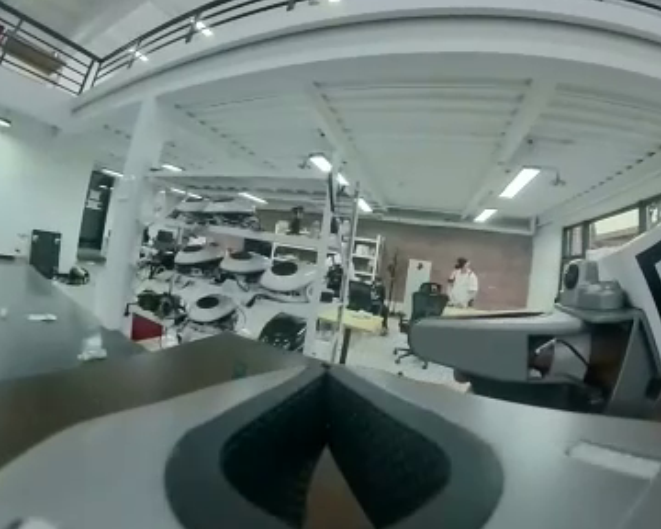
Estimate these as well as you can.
- depth reading for the point at column 257, row 67: 1.71 m
- lens-to-point at column 364, row 10 distance: 1.33 m
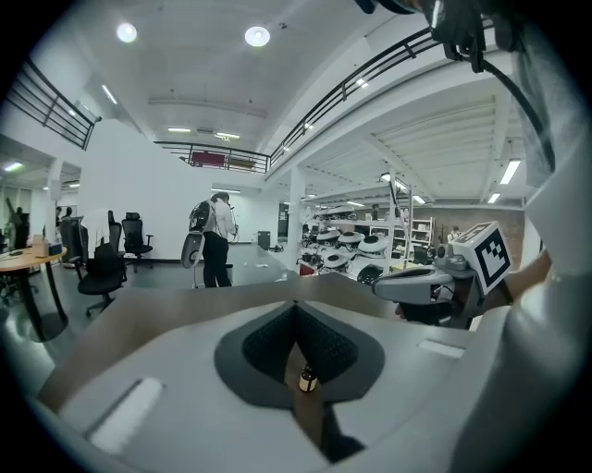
- depth reading for the point at column 327, row 148: 2.04 m
- lens-to-point at column 391, row 133 distance: 1.63 m
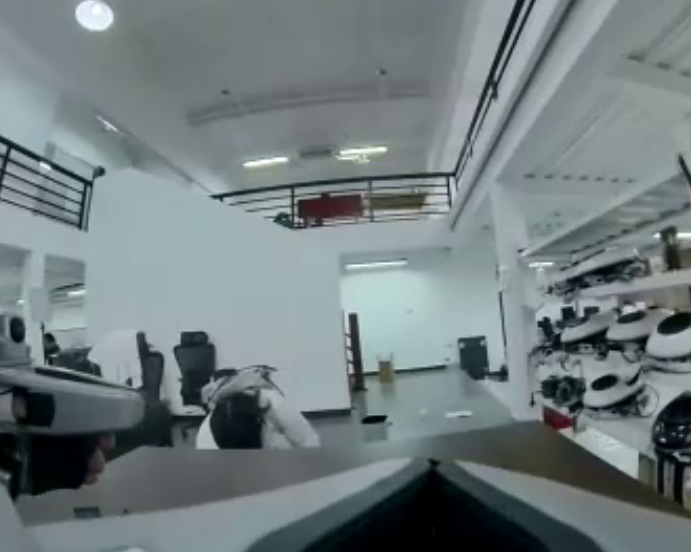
- depth reading for the point at column 360, row 284: 5.98 m
- lens-to-point at column 503, row 429 distance: 0.71 m
